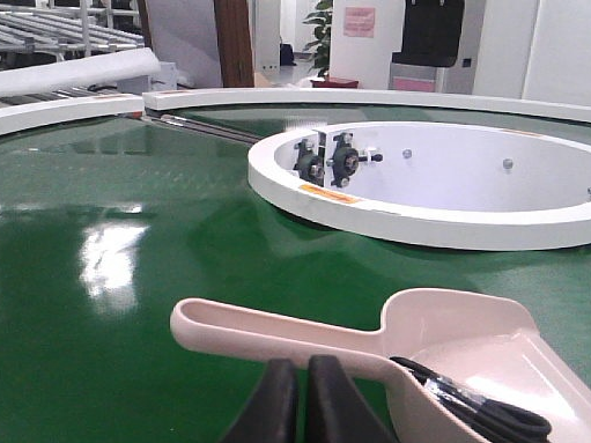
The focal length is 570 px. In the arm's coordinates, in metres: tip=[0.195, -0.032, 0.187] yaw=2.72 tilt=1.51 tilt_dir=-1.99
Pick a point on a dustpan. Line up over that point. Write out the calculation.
Dustpan: at (573, 411)
Spot straight below the gripper: (302, 395)
Error right in the picture ≈ 0.187 m
Error up in the picture ≈ 0.202 m, ignoring height (the point only appears below the landing spot because of the viewpoint)
Picture right, in the arm's axes = (cos(yaw), sin(yaw)) = (cos(2.72), sin(2.72)) = (-0.912, 0.409)
Picture up, in the arm's axes = (-sin(yaw), cos(yaw)) = (-0.409, -0.912)
Move = error right * picture right + error up * picture up = 0.187 * (-0.912, 0.409) + 0.202 * (-0.409, -0.912) = (-0.253, -0.108) m
New position = tip + move = (0.195, -0.032) + (-0.253, -0.108) = (-0.058, -0.140) m
Distance to move = sqrt((-0.253)^2 + (-0.108)^2) = 0.275 m
Lined up before the move (within 0.02 m)? 0.275 >= 0.02, so no
